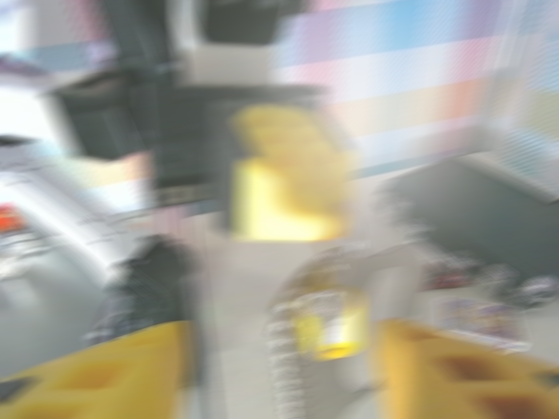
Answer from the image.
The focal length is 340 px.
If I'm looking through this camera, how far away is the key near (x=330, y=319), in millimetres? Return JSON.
{"answer_mm": 110}
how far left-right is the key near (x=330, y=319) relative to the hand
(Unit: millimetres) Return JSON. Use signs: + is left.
{"left_mm": -16}
